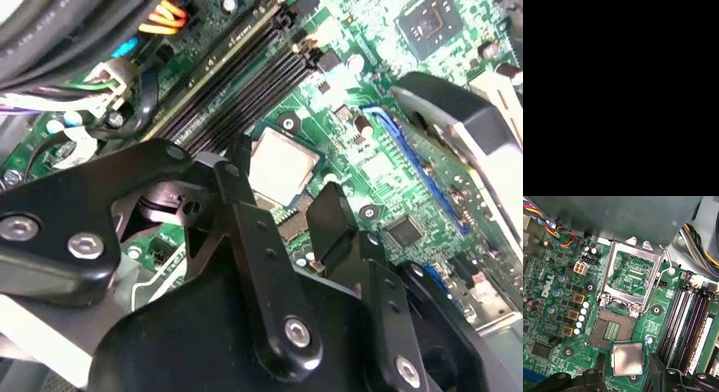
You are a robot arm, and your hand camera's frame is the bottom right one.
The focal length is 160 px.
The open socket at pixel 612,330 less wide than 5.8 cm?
yes
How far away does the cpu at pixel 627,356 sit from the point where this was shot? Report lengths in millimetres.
164 mm
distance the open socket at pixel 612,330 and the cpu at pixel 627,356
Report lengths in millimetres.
31 mm
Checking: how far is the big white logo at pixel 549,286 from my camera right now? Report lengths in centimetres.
18.1 cm
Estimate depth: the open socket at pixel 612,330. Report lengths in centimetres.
17.3 cm
